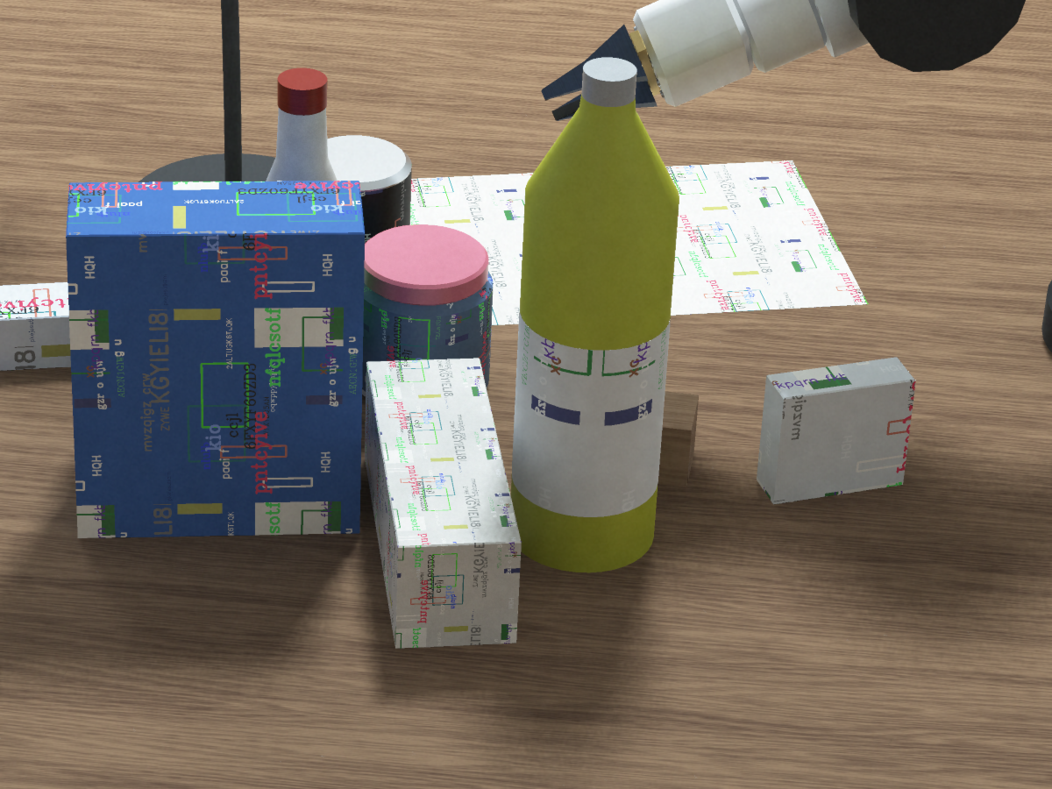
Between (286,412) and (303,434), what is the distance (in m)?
0.019

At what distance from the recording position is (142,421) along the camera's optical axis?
187.2 cm

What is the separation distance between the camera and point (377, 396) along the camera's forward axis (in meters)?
1.927

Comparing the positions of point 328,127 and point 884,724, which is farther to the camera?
point 328,127

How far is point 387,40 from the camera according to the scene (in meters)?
2.506

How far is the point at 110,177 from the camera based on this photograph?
229.7 centimetres

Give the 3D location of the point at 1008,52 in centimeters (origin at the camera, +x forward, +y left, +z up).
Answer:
(253.5, -38.3, 27.1)

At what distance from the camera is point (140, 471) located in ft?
6.201

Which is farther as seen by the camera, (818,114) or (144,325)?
(818,114)

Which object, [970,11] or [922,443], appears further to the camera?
[922,443]

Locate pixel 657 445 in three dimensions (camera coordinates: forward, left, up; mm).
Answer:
(1891, -78, -30)

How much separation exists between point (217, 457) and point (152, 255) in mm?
142

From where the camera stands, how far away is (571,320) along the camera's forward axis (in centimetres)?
181.5

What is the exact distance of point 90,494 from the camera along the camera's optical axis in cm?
189.5

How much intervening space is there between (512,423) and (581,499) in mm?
175

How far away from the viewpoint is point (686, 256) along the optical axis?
223.4 centimetres

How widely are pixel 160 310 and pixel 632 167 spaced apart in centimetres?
28.4
